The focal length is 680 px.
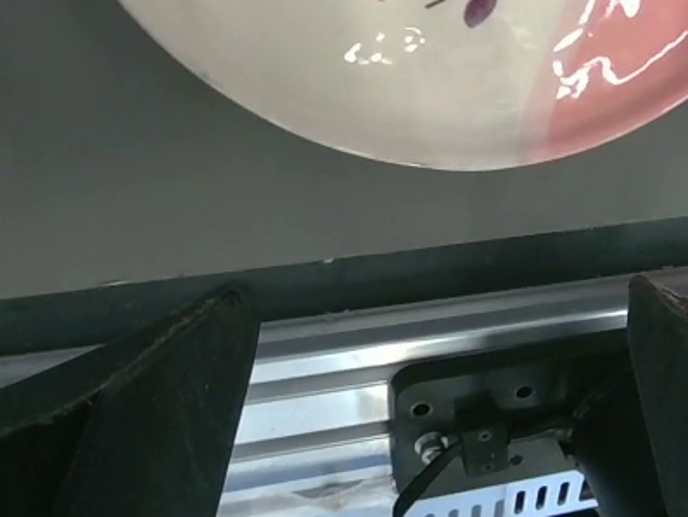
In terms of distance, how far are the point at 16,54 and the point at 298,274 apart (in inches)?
4.05

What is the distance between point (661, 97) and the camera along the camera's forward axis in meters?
0.185

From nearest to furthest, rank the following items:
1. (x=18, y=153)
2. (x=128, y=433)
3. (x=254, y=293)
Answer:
(x=128, y=433) < (x=18, y=153) < (x=254, y=293)

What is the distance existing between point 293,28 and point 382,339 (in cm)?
12.0

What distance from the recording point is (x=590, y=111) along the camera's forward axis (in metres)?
0.189

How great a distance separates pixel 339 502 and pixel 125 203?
15.8 centimetres

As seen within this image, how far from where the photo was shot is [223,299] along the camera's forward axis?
0.135m

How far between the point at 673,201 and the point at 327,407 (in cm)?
14.6

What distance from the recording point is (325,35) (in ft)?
0.557

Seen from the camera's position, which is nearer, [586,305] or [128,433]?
[128,433]

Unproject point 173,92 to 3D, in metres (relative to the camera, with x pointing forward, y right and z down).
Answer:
(0.183, -0.044, -0.044)

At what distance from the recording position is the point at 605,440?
0.804 feet

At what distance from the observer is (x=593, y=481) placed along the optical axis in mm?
250

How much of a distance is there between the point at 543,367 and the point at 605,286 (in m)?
0.040

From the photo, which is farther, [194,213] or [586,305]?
[586,305]

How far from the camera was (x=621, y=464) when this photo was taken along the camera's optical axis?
0.770 ft

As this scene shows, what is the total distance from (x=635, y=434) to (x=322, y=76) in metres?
0.168

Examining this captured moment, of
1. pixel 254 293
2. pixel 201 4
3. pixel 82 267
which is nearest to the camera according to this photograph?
pixel 201 4

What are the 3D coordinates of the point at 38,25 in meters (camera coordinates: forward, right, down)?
(0.169, -0.073, -0.057)

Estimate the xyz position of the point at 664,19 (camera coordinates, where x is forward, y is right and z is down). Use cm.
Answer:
(17.5, 9.0, -6.7)

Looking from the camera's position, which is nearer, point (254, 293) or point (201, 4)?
point (201, 4)

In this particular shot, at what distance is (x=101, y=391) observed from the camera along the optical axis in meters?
0.093

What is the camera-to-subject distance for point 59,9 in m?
0.168
